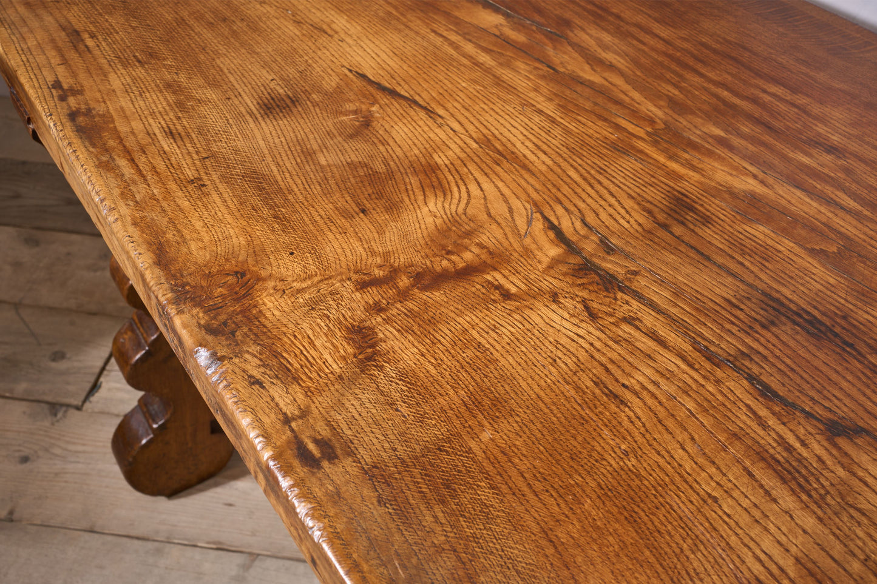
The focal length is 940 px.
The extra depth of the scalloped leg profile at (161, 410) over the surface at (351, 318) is 694 mm.
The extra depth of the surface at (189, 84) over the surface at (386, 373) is 238 mm.
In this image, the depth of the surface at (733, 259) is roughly 1166 mm.
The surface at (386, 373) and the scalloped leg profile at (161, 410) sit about 871 mm from each other.
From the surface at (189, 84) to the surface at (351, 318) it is 445 mm.
